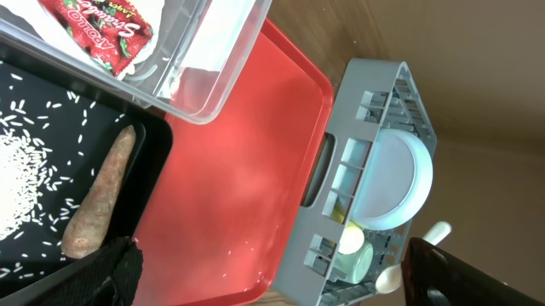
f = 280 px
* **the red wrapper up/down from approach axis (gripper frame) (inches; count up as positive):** 2.7
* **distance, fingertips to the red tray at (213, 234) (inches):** 12.2
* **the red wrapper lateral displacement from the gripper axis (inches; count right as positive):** -5.2
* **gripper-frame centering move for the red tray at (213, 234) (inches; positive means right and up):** [-3.3, -7.8]
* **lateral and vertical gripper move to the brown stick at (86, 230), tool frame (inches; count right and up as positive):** [-6.4, -3.6]
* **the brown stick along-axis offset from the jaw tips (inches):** 4.4
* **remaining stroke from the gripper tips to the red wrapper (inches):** 6.5
